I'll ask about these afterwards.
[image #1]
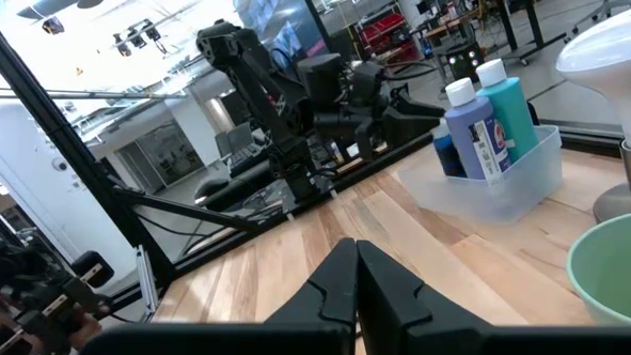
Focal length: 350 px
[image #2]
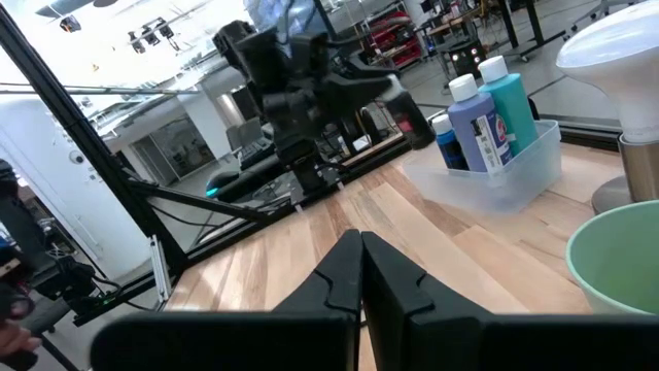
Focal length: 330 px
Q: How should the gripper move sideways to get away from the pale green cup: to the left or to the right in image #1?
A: left
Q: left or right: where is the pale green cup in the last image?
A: right
